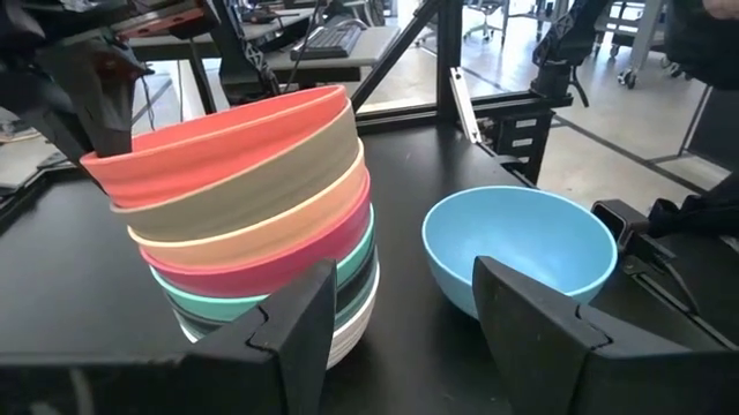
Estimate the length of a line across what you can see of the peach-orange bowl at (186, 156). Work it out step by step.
Actual size: about 12.5 cm
Edges: (101, 185), (344, 104)
Apparent size = sqrt((344 - 101)^2 + (185 - 104)^2) = 256 px
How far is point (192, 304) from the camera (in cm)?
20.2
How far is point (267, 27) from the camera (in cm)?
113.0
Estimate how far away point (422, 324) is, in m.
0.330
